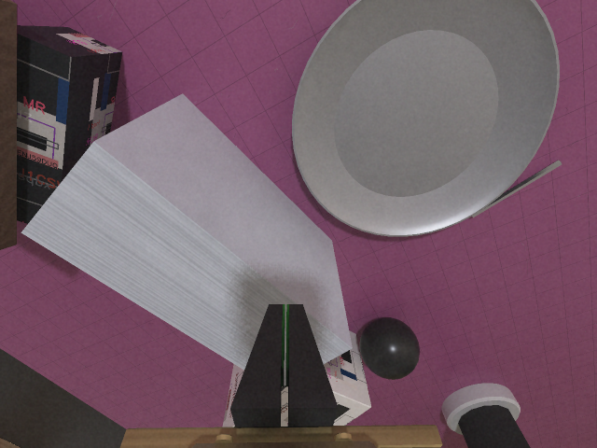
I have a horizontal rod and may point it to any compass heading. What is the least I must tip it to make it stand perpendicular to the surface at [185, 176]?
0 deg
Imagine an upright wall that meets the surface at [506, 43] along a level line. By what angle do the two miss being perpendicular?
21 deg
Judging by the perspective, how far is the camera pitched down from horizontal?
59 deg
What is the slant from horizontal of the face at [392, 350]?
48 deg
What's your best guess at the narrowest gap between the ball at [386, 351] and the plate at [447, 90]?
94 mm
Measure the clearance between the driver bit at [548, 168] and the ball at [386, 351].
118 mm
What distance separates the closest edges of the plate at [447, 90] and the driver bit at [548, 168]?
16 mm
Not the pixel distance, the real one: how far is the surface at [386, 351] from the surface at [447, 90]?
218 mm
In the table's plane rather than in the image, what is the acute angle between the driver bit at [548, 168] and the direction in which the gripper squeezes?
42 deg
